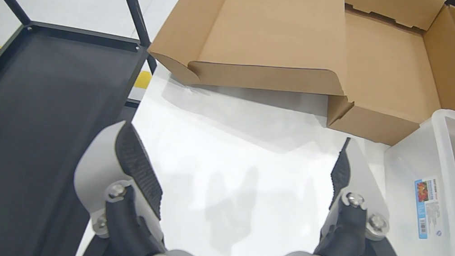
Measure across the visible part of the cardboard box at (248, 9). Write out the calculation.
Physical span ≈ 24.5 cm
Edge pixels: (176, 4), (344, 16)
Span in the image = √((344 - 176)² + (16 - 4)²) = 168 px
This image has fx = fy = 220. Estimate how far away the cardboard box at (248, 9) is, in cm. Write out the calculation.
Depth = focal length × physical span / span in the image = 220 × 24.5 / 168 = 32.1 cm
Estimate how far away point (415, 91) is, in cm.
35.1
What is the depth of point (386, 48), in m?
0.39
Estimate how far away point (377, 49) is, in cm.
38.8
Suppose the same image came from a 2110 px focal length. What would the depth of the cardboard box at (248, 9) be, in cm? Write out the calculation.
Depth = focal length × physical span / span in the image = 2110 × 24.5 / 168 = 307.7 cm
